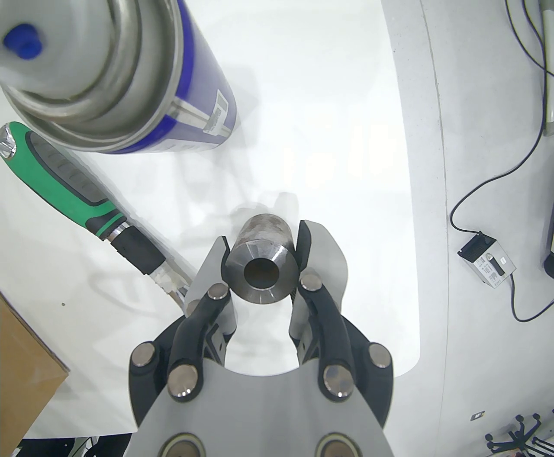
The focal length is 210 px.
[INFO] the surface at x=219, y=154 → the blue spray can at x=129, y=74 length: 3.9 inches
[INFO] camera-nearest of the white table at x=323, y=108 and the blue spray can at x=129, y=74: the blue spray can
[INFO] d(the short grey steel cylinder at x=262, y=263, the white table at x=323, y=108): 3.9 inches
